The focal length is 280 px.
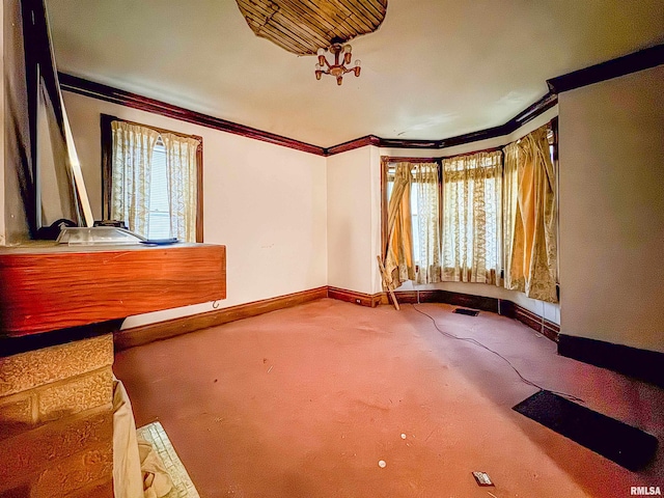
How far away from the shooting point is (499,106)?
312 cm

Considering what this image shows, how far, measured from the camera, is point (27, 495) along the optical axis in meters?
0.43

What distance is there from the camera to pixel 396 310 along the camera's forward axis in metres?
3.98

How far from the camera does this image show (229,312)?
353 cm

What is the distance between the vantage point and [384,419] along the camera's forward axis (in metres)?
1.69

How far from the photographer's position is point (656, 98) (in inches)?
83.4

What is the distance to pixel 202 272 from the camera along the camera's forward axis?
48cm

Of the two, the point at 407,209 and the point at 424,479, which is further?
the point at 407,209

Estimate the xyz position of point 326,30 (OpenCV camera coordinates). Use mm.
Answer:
(-39, -1477, 1867)

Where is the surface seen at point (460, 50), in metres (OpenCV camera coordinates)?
(0.98, -1.53, 2.12)

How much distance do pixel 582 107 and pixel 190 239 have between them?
399 centimetres

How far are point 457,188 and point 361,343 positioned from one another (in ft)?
8.95

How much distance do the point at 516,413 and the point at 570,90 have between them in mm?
2725

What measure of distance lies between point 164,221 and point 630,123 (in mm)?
4281

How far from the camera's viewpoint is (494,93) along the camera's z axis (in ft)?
9.28

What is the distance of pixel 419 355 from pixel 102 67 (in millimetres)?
3736

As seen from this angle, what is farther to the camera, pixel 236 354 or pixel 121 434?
pixel 236 354

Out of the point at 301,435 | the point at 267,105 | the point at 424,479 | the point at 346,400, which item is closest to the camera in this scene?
the point at 424,479

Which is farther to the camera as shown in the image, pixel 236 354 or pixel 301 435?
pixel 236 354

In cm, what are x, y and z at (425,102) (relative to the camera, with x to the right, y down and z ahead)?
(102, -160, 300)

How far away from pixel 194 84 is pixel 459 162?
3523 mm

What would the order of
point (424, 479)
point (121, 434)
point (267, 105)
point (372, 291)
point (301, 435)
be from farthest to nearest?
point (372, 291) > point (267, 105) > point (301, 435) > point (424, 479) > point (121, 434)

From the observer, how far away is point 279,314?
3.84m
